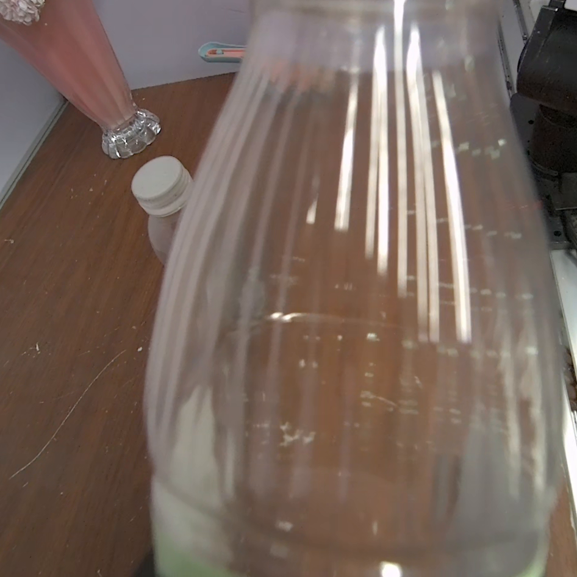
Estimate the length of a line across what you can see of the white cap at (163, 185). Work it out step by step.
True span ≈ 3.9 cm
Edge pixels: (140, 205), (185, 168)
Apparent span = √((185 − 140)² + (205 − 168)²) = 58 px
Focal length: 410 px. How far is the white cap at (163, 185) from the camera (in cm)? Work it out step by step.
Depth = focal length × true span ÷ apparent span = 410 × 3.9 ÷ 58 = 27.6 cm
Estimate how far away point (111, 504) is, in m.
0.343
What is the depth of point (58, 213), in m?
0.574
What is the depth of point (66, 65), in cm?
47.9
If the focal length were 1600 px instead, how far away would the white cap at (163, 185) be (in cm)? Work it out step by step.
Depth = focal length × true span ÷ apparent span = 1600 × 3.9 ÷ 58 = 107.6 cm
